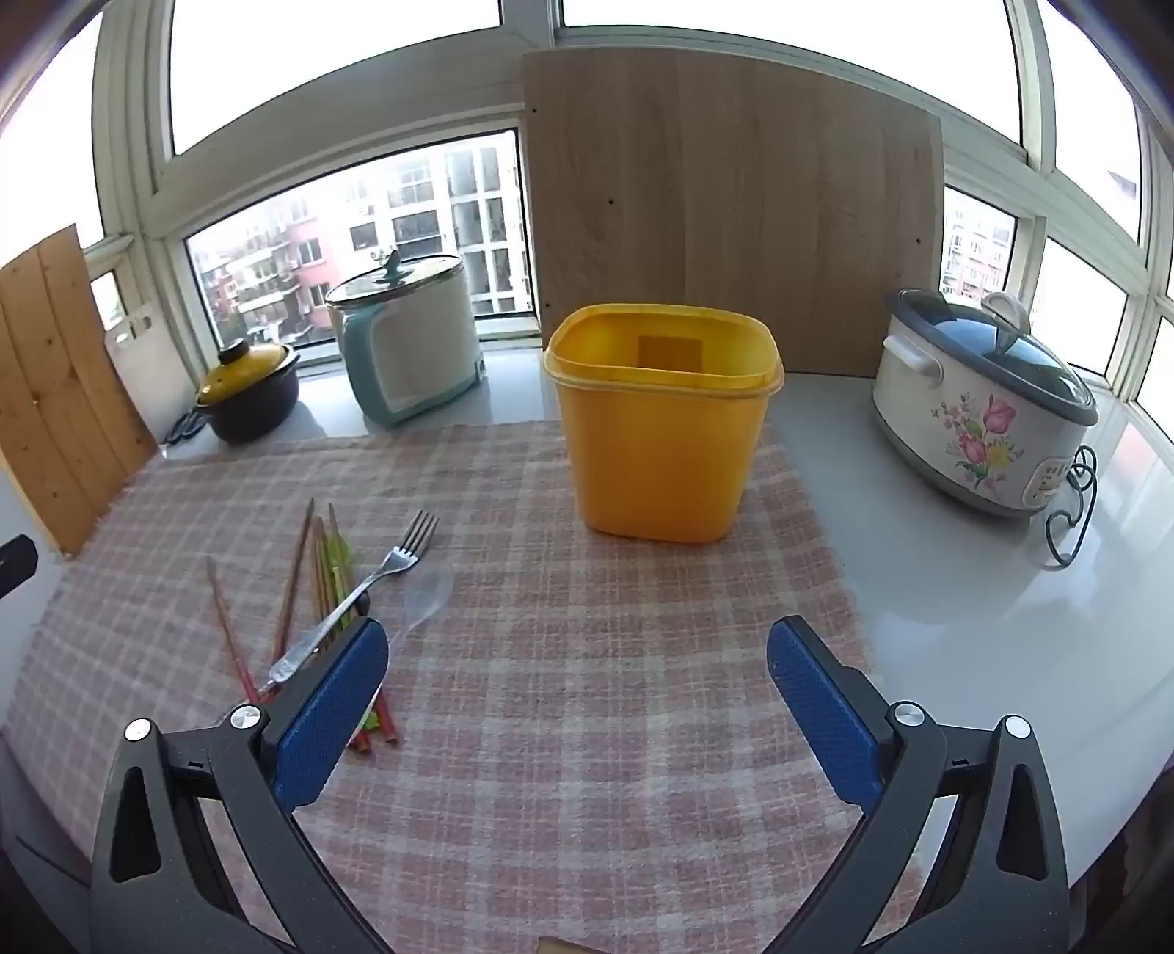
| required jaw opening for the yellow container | 119 mm |
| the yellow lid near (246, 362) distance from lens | 460 mm |
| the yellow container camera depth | 230 mm |
